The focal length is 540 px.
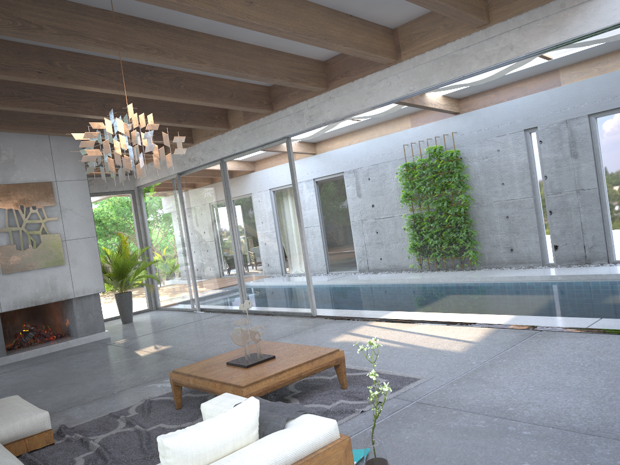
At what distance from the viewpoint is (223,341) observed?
7274 millimetres

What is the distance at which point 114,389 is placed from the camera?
5.66 metres

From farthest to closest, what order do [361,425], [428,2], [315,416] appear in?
[428,2]
[361,425]
[315,416]

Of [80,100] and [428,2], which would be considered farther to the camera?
[80,100]

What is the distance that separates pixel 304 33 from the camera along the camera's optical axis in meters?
5.28

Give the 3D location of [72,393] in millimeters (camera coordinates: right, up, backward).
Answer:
(-2528, -1716, -5711)

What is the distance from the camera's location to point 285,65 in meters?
6.65

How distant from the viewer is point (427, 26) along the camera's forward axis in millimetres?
5910

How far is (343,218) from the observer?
13282mm

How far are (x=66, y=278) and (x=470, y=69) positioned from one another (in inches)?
269

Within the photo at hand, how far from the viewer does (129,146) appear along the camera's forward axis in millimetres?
3818

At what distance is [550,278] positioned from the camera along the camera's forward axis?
28.2 feet

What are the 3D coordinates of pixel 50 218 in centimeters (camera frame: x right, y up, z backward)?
(-413, 23, -854)

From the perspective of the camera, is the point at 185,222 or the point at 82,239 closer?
the point at 82,239

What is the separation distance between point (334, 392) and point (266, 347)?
844 millimetres

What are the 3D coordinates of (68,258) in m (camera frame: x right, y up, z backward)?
(-3.92, -0.43, -8.71)

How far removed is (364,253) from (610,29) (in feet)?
27.9

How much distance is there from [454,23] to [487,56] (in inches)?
21.2

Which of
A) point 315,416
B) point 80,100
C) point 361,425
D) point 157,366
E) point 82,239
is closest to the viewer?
point 315,416

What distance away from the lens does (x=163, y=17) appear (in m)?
5.44

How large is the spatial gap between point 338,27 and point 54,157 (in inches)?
216

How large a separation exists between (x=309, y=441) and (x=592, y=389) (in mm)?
2394

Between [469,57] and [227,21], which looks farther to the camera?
[469,57]
